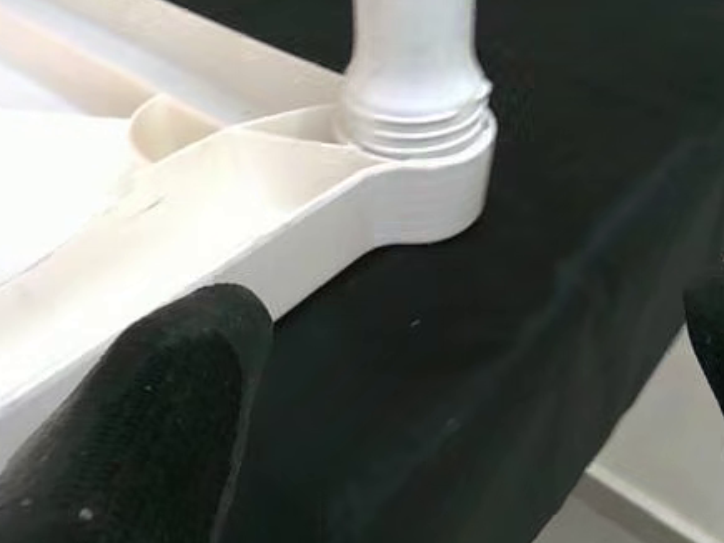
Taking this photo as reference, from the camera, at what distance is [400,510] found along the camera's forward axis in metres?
0.18

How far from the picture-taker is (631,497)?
822 millimetres

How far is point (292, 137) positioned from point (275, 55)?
0.07 m

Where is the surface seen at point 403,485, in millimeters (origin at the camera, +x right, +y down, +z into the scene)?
(11, 55, 179)

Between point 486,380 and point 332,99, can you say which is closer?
point 486,380

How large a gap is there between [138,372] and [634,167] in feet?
0.85

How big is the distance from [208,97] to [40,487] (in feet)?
0.87

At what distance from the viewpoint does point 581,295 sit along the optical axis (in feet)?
0.76

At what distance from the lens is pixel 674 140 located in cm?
30.3

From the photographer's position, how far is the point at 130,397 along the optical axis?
7.2 cm

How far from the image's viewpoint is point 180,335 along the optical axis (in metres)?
0.08

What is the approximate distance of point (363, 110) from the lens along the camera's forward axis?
0.719 feet

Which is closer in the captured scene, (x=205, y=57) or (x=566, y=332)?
(x=566, y=332)

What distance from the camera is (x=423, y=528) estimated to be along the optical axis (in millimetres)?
180

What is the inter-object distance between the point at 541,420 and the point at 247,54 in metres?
0.20

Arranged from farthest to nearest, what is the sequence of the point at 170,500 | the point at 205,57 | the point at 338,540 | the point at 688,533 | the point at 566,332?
the point at 688,533 → the point at 205,57 → the point at 566,332 → the point at 338,540 → the point at 170,500

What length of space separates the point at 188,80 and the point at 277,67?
2.03 inches

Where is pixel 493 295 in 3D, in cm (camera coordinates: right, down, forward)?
(4.4, 0.8, 22.5)

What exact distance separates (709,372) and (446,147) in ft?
0.45

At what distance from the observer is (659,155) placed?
293 millimetres

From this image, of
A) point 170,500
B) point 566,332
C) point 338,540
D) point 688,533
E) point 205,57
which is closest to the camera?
point 170,500

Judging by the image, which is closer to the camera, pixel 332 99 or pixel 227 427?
pixel 227 427

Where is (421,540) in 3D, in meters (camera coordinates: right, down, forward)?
(0.016, 0.069, 0.180)
